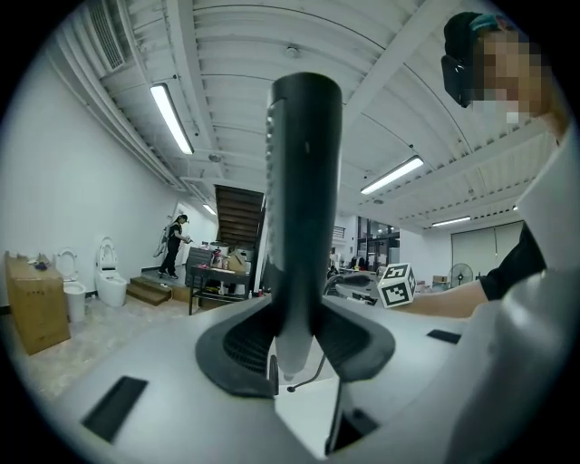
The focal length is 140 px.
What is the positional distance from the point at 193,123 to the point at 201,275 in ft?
7.587

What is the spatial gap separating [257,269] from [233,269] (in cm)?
55.3

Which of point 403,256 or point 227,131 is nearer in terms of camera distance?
point 227,131

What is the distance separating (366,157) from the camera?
1.788 meters

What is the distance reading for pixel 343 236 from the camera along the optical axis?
780.5 centimetres

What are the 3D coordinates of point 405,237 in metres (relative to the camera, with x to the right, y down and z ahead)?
(5.231, 0.294, 5.105)

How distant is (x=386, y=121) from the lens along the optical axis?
3.705 feet

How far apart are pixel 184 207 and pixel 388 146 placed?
5287mm

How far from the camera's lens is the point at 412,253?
462.8 cm

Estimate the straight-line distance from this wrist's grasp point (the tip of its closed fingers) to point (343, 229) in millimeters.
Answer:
8426

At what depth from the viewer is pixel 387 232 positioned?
6264 mm

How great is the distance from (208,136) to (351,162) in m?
2.190

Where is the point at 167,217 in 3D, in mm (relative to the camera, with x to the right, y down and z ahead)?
(-3313, -364, 2939)

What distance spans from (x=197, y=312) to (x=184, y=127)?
119.78 inches

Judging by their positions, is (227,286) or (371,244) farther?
(371,244)

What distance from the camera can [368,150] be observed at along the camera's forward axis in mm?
1657

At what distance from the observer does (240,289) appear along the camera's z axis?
2.659 m

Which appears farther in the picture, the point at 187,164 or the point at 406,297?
the point at 187,164

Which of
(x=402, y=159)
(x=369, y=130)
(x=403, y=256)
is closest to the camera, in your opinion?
(x=369, y=130)

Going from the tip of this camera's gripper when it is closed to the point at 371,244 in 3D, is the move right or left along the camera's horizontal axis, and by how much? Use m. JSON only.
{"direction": "right", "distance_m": 4.606}

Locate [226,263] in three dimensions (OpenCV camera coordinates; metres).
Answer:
(-1.223, 0.610, 2.434)

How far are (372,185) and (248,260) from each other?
3232 mm

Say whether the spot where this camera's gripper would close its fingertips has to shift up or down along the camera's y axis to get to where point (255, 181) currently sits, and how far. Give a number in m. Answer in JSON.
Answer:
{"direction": "up", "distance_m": 1.182}

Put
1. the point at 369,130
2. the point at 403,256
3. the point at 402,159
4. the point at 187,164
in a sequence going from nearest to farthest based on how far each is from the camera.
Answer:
the point at 369,130 < the point at 402,159 < the point at 187,164 < the point at 403,256

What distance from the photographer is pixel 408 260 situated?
15.589ft

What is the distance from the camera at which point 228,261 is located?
246.2cm

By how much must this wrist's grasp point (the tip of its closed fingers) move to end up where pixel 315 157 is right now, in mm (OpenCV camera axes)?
(2, -82, -61)
